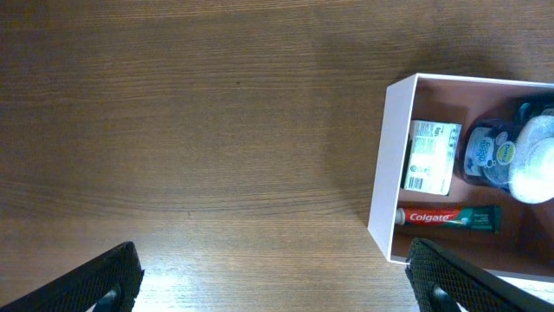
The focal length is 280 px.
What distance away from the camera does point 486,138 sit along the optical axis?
12.14 inches

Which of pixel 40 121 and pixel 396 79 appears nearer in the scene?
pixel 396 79

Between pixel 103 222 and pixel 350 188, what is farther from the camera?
pixel 103 222

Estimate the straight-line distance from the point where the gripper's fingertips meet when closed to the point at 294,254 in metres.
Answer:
0.315

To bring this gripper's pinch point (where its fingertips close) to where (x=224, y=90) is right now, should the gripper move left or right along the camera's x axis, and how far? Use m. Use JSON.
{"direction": "left", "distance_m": 0.072}

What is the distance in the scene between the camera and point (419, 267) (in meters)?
0.089

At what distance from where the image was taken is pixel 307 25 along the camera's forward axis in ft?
1.186

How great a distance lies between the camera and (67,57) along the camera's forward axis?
398 mm

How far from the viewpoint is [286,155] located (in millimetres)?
380

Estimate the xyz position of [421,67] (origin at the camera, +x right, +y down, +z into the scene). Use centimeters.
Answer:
(18.0, -11.3, 35.2)

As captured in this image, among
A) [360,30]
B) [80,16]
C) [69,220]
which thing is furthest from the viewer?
[69,220]

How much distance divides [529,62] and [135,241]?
1.888 ft

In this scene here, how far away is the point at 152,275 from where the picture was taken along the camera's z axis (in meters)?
0.417

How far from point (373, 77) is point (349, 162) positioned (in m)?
0.113

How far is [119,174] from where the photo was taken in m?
0.406

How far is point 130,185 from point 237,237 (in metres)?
0.173

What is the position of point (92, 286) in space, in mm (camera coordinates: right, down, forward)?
(-48, 33, 71)

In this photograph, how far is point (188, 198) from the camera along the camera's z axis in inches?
15.72

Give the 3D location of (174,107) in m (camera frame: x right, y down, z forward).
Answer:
(-0.144, -0.069, 0.389)

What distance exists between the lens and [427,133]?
1.087ft

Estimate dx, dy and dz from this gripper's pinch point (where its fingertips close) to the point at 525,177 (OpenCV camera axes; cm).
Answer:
(22.3, -1.5, 15.6)

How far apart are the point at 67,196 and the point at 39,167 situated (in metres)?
0.061

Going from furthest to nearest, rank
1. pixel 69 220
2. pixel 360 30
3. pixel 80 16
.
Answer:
pixel 69 220, pixel 80 16, pixel 360 30

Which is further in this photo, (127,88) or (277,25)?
(127,88)

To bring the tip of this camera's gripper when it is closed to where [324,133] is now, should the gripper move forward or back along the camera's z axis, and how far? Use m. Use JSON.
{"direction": "forward", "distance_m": 0.277}

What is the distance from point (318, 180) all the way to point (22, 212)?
0.453 metres

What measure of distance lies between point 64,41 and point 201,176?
27.5 cm
